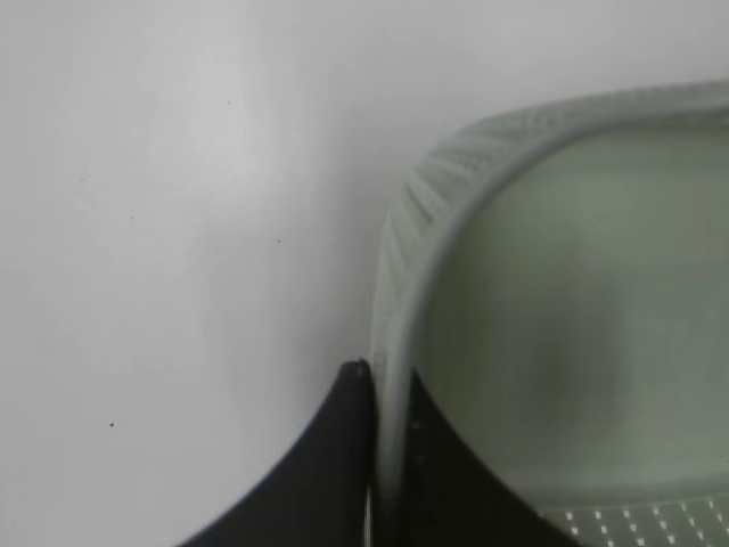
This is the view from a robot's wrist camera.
How far is pixel [433, 115] from where the picture was taken? Round it. Write numbers in words.
Answer: Eight inches.
From this vantage point, how far off is pixel [374, 261]? Round it. Write numbers in words.
Answer: Nine inches.
Say the depth of pixel [182, 312]. Round it. Write numbers in words.
Answer: Nine inches.
Determine whether pixel [555, 196] is positioned farther from the camera than pixel [32, 424]. Write 1 for yes and 0 for no.
Answer: 0
At what distance from the camera does pixel [270, 361] appear? Round it. Write numbers in words.
Answer: Nine inches.
